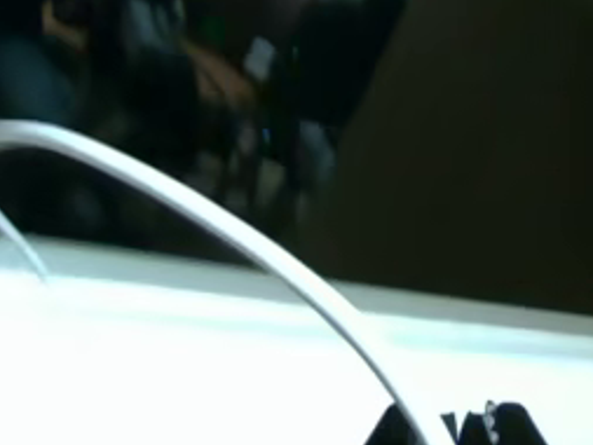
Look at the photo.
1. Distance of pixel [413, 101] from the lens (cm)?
62.9
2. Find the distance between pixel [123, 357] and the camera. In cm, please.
57.5
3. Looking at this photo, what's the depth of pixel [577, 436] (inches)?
36.7
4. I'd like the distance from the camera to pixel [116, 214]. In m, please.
0.559
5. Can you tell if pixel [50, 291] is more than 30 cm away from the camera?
yes
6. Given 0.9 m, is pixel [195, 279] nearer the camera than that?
yes
